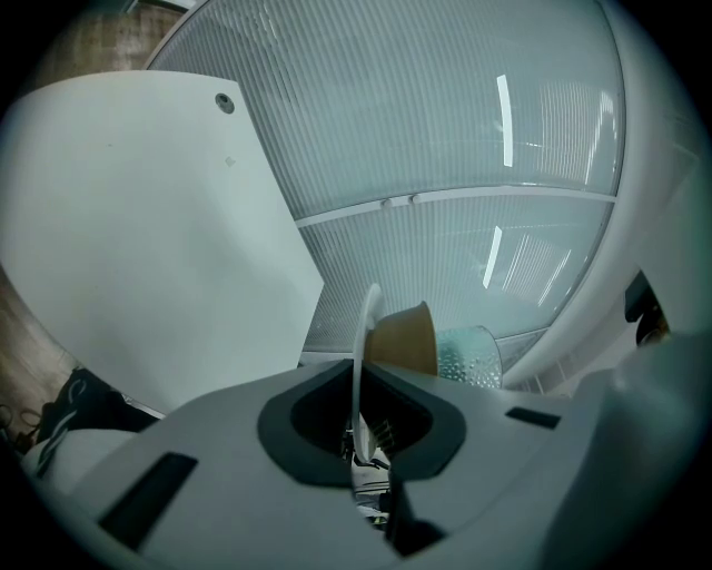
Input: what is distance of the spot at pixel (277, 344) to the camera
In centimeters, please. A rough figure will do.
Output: Around 42 centimeters.
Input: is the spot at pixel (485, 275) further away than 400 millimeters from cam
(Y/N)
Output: Y
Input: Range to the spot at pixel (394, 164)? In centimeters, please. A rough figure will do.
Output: Approximately 48 centimeters.
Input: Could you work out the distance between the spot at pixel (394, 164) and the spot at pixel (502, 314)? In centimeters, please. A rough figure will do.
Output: The distance is about 114 centimeters.
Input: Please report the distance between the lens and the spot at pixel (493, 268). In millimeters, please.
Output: Depth: 705 millimeters.
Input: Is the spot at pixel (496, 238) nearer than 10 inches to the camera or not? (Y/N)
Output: N
